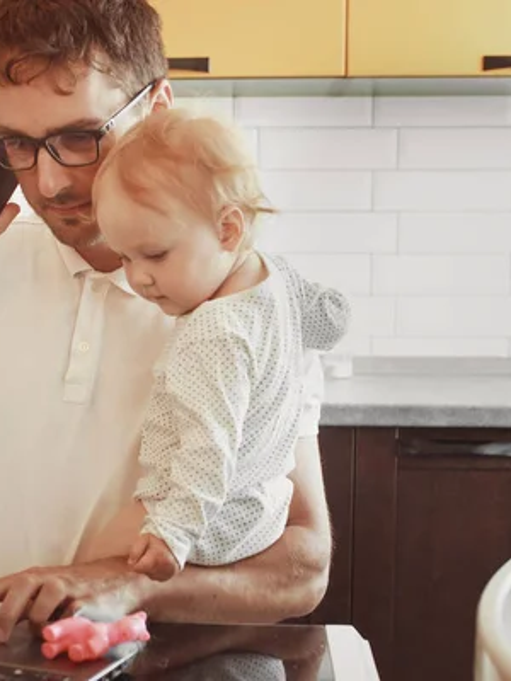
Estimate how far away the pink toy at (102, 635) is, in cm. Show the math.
Edge pixels: (42, 643), (149, 634)
Physical size ≈ 8.7 cm
Apparent size = √((149 - 42)² + (643 - 634)²) = 107 px
Focal length ≈ 1160 px
Depth = focal length · physical size / apparent size = 1160 · 8.7 / 107 = 94.3 cm
